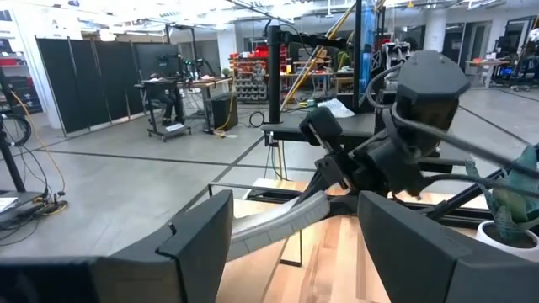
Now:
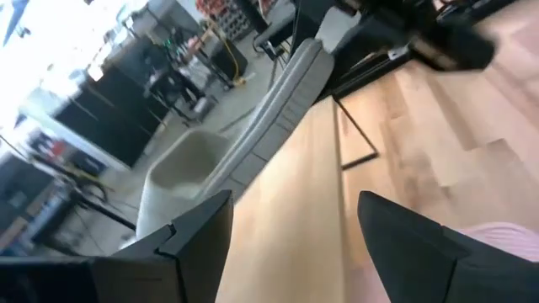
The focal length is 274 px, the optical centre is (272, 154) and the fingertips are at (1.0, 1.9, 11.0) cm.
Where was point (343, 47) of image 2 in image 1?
[335, 202]
